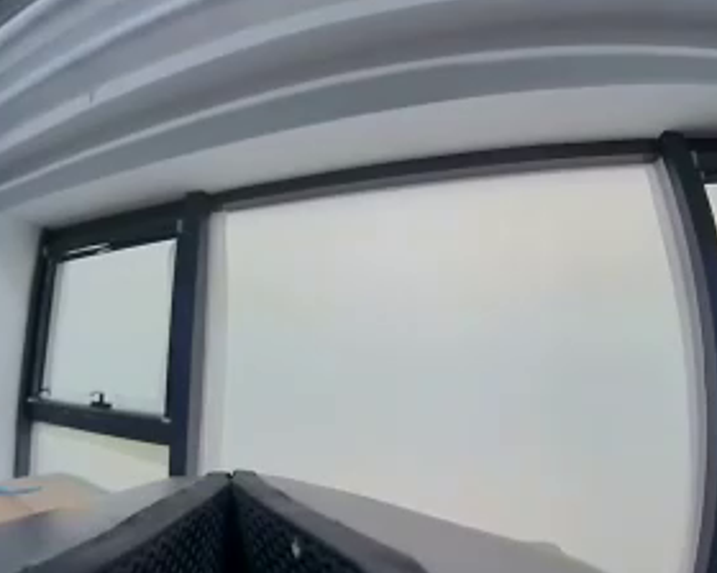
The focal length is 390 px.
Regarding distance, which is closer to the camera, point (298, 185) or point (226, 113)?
point (226, 113)

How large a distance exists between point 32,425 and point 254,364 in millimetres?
1146

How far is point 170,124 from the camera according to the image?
112.7 centimetres

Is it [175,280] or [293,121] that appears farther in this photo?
[175,280]

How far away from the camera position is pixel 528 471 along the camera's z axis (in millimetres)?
1057

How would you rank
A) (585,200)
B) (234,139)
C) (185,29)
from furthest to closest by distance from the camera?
(585,200), (234,139), (185,29)

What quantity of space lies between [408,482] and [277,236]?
0.899 m

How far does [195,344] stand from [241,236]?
0.433m

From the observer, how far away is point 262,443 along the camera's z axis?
1.178 meters

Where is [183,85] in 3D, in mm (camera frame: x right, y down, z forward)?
(-534, -671, 1080)

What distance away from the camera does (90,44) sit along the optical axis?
31.91 inches

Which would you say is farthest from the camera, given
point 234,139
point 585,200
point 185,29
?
point 585,200

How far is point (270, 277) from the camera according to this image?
1.310 m

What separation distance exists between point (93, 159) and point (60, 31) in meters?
0.551

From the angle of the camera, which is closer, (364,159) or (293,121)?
(293,121)

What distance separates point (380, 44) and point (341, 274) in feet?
2.344

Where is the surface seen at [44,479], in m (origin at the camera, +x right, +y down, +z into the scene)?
(-0.869, 0.591, 0.800)

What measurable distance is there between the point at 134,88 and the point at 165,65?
0.525 feet

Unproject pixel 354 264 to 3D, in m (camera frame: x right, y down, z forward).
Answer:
(-0.011, -0.071, 1.277)

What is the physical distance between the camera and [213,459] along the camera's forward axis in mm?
1187

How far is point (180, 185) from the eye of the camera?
4.179 feet

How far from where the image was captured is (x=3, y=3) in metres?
1.353

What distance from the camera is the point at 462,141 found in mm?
1188
